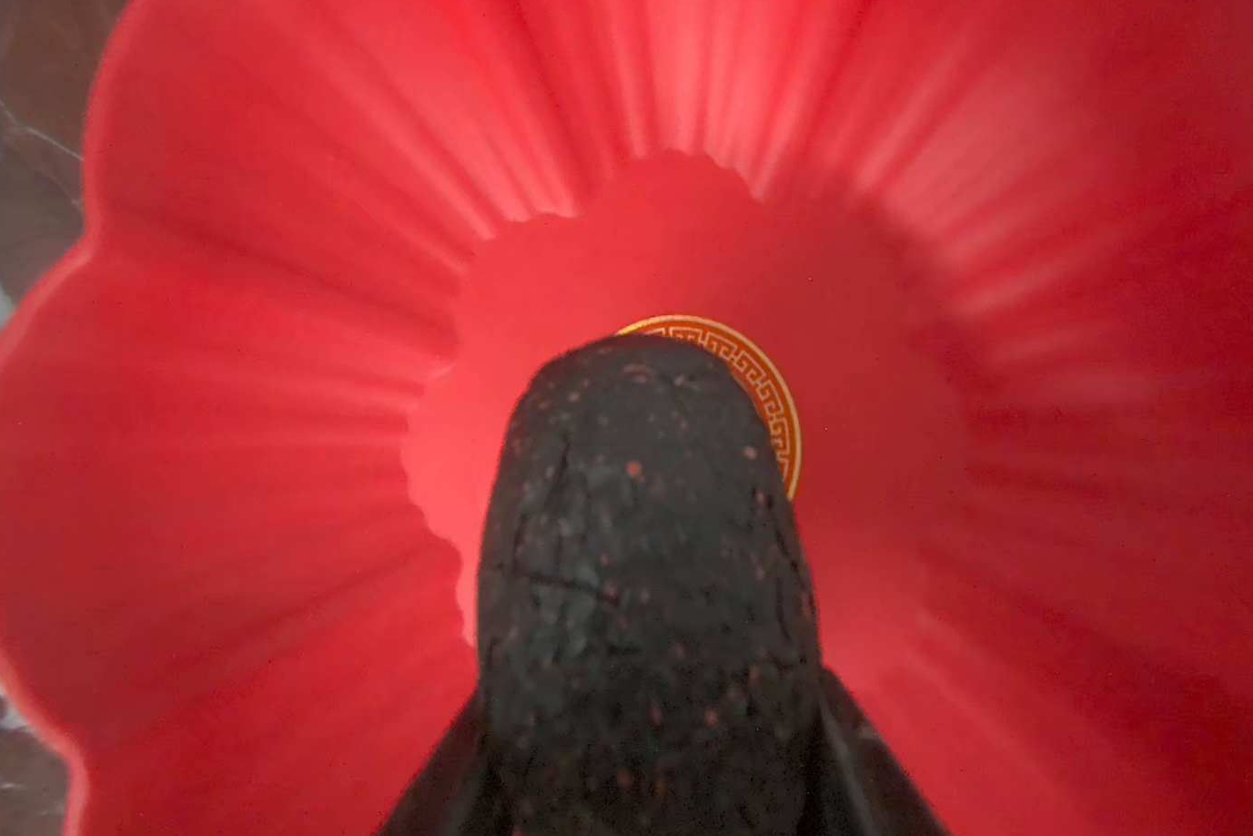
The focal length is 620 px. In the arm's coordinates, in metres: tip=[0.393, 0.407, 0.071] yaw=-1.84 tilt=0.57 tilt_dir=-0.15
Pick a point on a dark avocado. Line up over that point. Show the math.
Dark avocado: at (644, 595)
Where the gripper would land: (645, 692)
Error right in the picture ~ 0.002 m
Error up in the picture ~ 0.020 m
Picture right, in the arm's axes = (cos(yaw), sin(yaw)) = (cos(-1.84), sin(-1.84)) = (-0.266, -0.964)
Picture up, in the arm's axes = (-sin(yaw), cos(yaw)) = (0.964, -0.266)
Move = error right * picture right + error up * picture up = 0.002 * (-0.266, -0.964) + 0.020 * (0.964, -0.266) = (0.019, -0.007) m
Target = tip + move = (0.393, 0.407) + (0.019, -0.007) = (0.412, 0.400) m
Length of the move = sqrt(0.019**2 + (-0.007)**2) = 0.02025 m
Already lined up (within 0.02 m)? 0.02025 >= 0.02, so no
